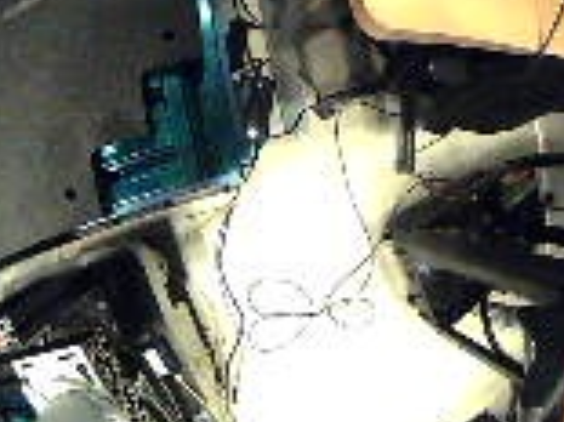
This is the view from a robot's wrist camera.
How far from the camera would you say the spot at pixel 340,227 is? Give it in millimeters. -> Around 1072 millimeters
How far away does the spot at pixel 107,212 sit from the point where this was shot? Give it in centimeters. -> Around 19.3 centimeters
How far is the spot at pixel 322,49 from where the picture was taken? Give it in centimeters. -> Around 101.8 centimeters
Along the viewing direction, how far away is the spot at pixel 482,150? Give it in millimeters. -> Around 1152 millimeters
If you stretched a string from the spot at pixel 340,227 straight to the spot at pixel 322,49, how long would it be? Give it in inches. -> Around 28.9 inches
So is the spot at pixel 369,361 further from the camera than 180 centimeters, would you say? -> No
